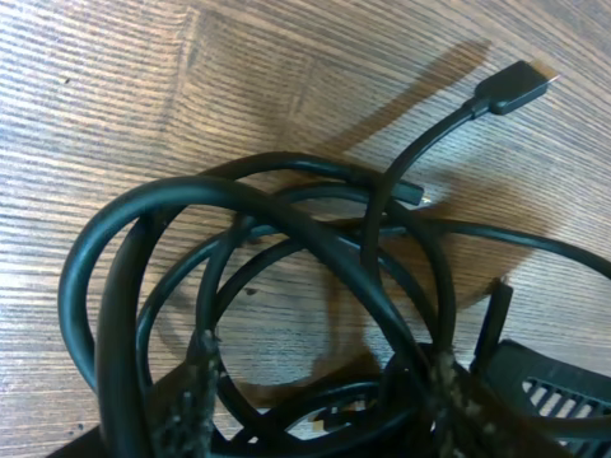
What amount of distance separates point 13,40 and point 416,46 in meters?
0.120

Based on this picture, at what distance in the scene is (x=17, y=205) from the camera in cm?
12.1

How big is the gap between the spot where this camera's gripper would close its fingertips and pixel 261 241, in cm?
6.8

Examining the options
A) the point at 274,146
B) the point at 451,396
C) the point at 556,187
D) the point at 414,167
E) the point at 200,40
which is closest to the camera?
the point at 451,396

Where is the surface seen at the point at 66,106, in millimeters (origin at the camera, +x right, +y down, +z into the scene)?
(-65, -33, 116)

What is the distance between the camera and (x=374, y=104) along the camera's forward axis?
14.7 centimetres

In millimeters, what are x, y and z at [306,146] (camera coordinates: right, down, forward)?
(0, -29, 145)

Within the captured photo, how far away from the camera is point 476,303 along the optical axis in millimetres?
213

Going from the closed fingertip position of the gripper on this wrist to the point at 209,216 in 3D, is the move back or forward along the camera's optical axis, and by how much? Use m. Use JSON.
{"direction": "forward", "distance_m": 0.048}

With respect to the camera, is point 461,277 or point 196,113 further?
point 461,277

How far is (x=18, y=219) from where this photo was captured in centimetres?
12.3

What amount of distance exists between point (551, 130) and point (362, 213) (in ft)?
0.331

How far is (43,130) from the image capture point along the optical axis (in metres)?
0.116

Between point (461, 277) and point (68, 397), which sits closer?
point (68, 397)

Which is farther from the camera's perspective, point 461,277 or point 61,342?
point 461,277

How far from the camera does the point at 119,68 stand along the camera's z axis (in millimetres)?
116

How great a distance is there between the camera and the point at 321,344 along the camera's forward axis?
0.605ft

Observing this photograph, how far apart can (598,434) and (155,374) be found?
15.2 cm

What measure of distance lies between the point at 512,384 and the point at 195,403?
130mm

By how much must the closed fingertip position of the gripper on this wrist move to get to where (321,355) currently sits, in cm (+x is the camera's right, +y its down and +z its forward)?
(0.3, 2.3, 9.2)

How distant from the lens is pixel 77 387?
0.494ft

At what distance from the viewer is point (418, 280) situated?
189 mm

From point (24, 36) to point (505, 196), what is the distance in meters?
0.188

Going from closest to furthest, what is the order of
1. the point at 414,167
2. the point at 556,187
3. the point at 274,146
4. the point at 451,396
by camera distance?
1. the point at 451,396
2. the point at 274,146
3. the point at 414,167
4. the point at 556,187

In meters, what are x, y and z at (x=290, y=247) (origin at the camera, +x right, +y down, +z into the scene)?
(-0.005, 0.007, 0.151)

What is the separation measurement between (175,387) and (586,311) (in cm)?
27.8

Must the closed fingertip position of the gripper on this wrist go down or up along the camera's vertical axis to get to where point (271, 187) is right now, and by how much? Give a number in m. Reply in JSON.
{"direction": "up", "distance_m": 0.049}
